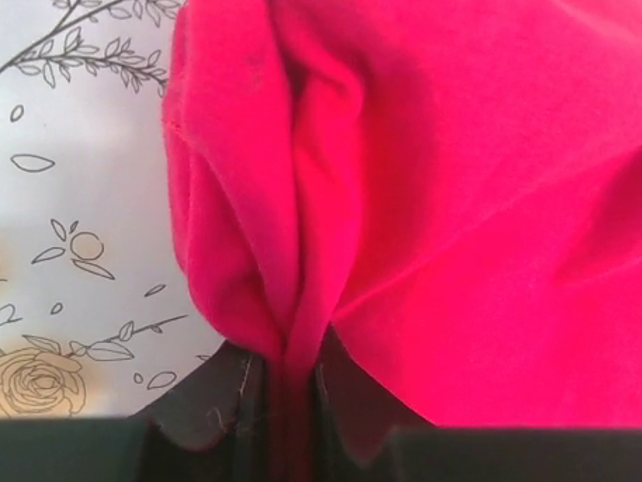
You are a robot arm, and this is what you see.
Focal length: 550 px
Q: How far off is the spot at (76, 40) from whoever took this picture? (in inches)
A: 4.6
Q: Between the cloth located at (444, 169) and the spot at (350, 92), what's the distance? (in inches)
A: 1.0
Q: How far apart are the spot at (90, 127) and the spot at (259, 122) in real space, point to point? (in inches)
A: 1.7
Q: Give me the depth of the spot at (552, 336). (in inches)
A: 6.1
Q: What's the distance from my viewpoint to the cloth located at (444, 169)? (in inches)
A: 4.8
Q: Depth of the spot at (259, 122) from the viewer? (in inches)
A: 4.4
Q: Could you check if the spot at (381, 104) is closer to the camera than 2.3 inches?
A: No.
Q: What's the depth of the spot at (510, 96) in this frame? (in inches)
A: 4.8
